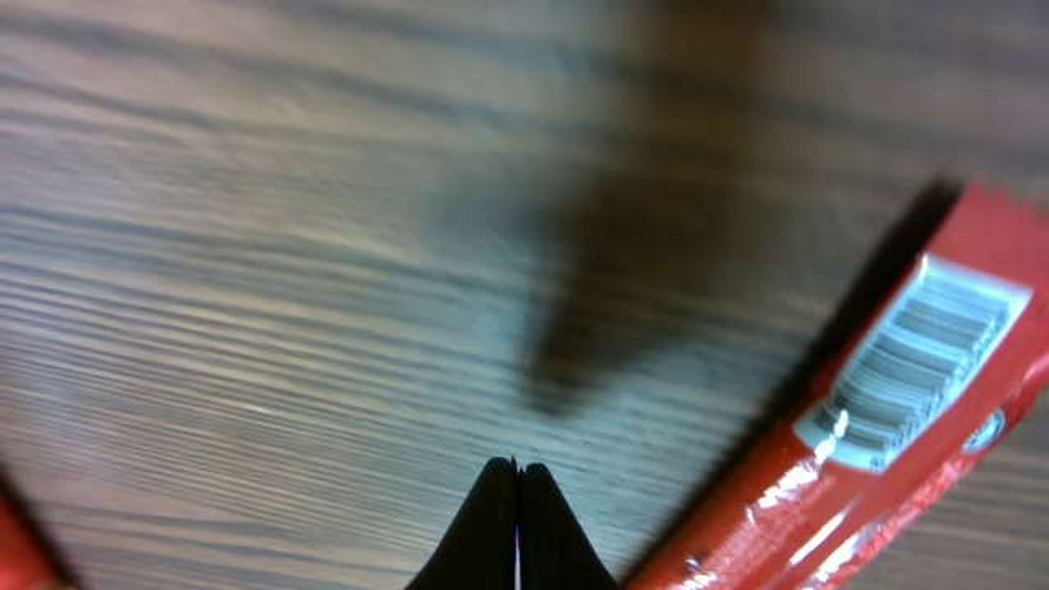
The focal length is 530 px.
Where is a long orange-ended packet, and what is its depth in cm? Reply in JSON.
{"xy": [926, 390], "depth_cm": 7.5}
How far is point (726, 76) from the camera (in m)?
0.067
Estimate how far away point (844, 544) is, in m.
0.093
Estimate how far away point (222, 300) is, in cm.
10.5
